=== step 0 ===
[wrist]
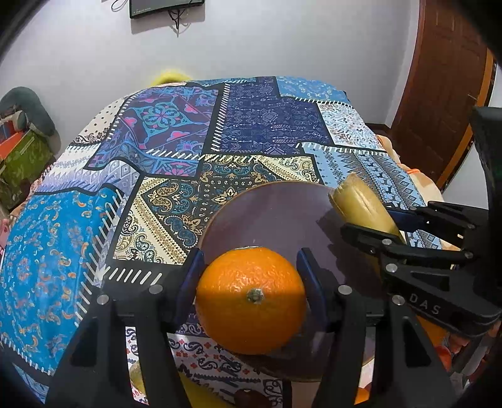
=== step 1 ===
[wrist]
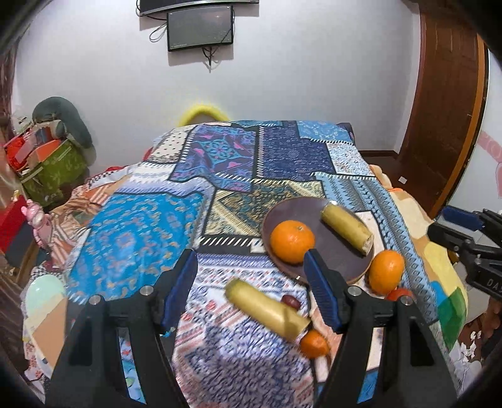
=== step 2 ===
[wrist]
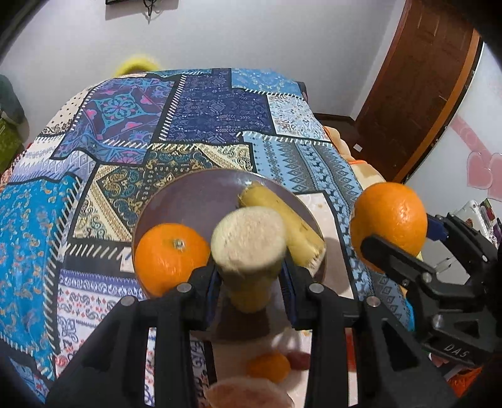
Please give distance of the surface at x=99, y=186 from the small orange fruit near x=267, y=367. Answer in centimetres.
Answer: 27.2 cm
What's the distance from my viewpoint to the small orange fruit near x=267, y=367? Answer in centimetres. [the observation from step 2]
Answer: 10.8 cm
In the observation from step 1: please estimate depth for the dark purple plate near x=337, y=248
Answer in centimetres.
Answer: 28.7 cm
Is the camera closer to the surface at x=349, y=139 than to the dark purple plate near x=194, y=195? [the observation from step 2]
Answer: No
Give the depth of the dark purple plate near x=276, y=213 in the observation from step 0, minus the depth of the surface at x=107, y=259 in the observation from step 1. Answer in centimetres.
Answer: -3.3 cm
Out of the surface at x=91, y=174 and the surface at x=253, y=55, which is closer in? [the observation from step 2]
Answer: The surface at x=91, y=174
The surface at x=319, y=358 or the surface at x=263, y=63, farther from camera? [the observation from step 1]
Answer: The surface at x=263, y=63
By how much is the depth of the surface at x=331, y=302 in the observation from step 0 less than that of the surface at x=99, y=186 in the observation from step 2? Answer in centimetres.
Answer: 12.6 cm
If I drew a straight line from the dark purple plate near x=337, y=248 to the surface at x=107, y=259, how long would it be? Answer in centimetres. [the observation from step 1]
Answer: 36.2 cm
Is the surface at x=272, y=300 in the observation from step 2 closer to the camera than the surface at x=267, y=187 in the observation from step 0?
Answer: Yes
